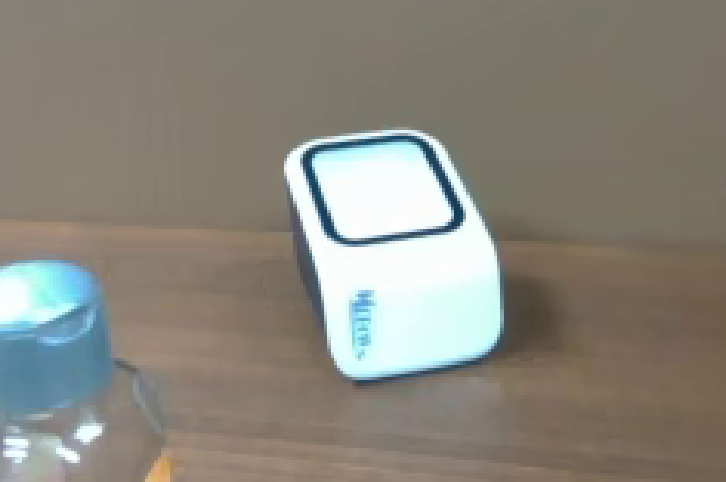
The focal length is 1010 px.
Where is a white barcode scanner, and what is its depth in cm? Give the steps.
Pixel: (396, 251)
Opposite edges: (302, 268), (487, 233)
Apparent span = √((487 − 302)² + (268 − 233)²) = 188 px
Actual span ≈ 9.3 cm
Depth = focal length × actual span ÷ apparent span = 1010 × 9.3 ÷ 188 = 50.0 cm
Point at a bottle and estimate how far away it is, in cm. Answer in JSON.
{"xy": [69, 477], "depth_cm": 22.7}
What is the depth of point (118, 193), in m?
0.68
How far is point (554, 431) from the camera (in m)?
0.45
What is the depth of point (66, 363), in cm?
22.0
